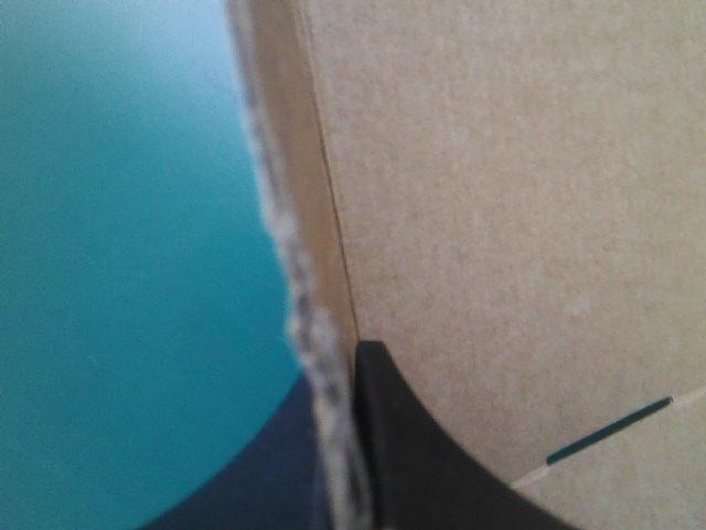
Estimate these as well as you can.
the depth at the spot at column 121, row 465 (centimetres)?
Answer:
34.4 cm, roughly.
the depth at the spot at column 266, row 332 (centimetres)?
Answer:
31.7 cm, roughly.
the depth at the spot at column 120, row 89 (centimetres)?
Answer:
34.9 cm, roughly.
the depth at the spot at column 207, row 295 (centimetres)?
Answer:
32.9 cm, roughly.
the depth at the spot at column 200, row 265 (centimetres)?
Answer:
33.0 cm, roughly.
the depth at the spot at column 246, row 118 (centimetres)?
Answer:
32.1 cm, roughly.
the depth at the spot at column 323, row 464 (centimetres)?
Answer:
I'd say 7.3 cm.
